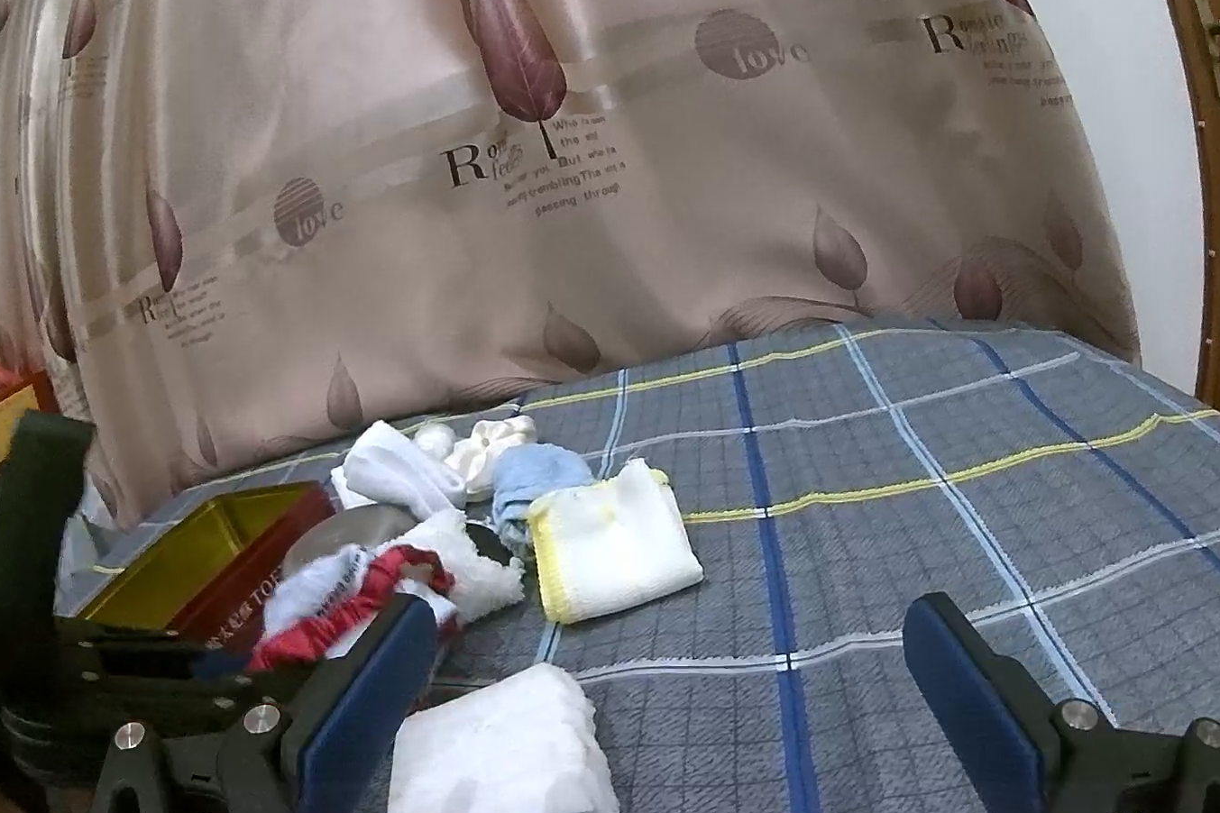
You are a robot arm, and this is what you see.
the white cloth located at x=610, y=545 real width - 0.07 m.
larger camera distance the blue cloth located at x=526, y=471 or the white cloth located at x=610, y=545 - The blue cloth.
